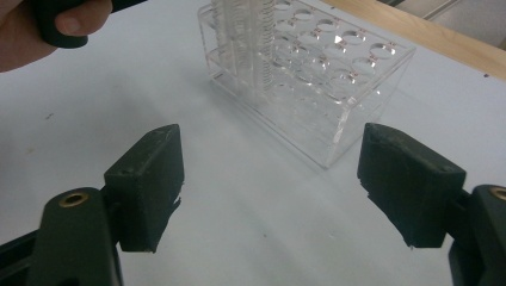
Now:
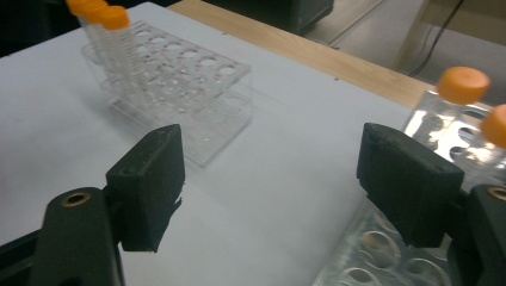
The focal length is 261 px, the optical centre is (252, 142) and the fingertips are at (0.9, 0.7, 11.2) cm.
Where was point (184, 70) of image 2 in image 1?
[323, 49]
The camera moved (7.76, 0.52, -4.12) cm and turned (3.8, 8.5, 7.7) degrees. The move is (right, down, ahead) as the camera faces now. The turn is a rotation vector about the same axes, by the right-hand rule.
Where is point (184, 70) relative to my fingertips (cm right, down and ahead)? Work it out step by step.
Same point in image 1: (323, 49)
Lens distortion: small
Corrected for the turn = (323, 49) rotated by (-3.8, -8.5, -7.7) degrees = (271, 64)
Disparity in x = 271 − 184 = 87 px
Pixels from centre = 271 − 252 = 19 px
Depth = (focal length × move right − pixels from centre × move ahead) ÷ disparity = (261 × 7.76 − 19 × (-4.12)) ÷ 87 = (2025.36 − (-78.28)) ÷ 87 = 2103.64 ÷ 87 = 24.2 cm
Right of the camera = (x − centre x) × depth ÷ focal length = (184 − 252) × 24.2 ÷ 261 = -6.3 cm
Down from the camera = (y − centre y) × depth ÷ focal length = (70 − 142) × 24.2 ÷ 261 = -6.7 cm
From the fingertips = (right, down, depth) − fingertips = (-6.3, -6.7, 24.2) − (0.9, 0.7, 11.2) = (-7.2, -7.4, 13.0) cm
Between the fingers? no
